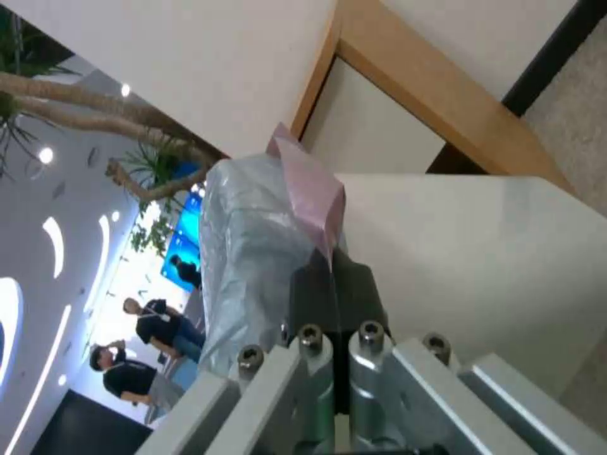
the spot at pixel (520, 116) depth: 68.3 cm
camera range to the spot at pixel (315, 24): 65.2 cm
d(the spot at pixel (520, 116), the spot at pixel (315, 24)): 48.1 cm
the spot at pixel (250, 109) observed depth: 75.8 cm
depth to the spot at pixel (296, 78): 70.7 cm
